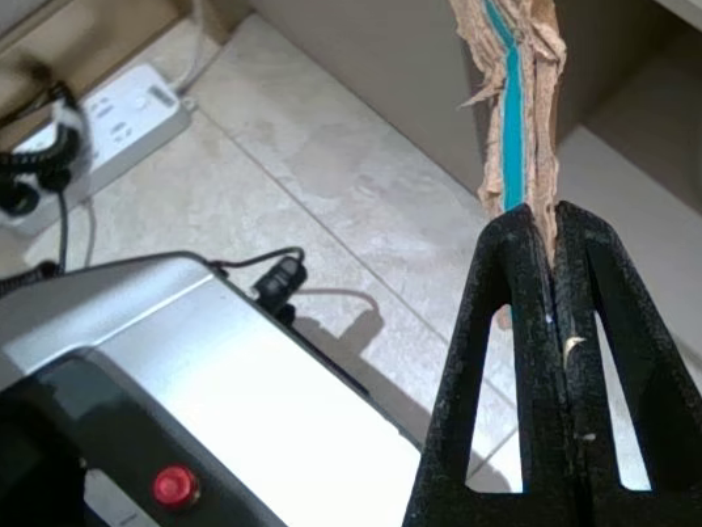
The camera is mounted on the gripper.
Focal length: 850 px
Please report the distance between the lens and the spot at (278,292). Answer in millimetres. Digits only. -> 654
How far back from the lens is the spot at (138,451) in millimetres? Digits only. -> 584
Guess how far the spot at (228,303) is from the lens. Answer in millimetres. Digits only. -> 618
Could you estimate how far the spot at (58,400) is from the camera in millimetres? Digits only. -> 618
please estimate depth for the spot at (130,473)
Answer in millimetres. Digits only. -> 579
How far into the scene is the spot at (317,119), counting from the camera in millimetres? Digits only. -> 981
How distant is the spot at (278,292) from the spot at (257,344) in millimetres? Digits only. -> 64
